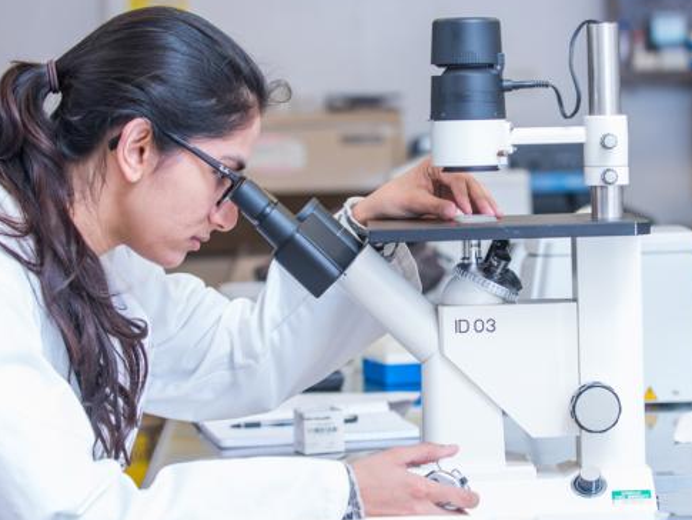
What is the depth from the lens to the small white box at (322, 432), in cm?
180.6
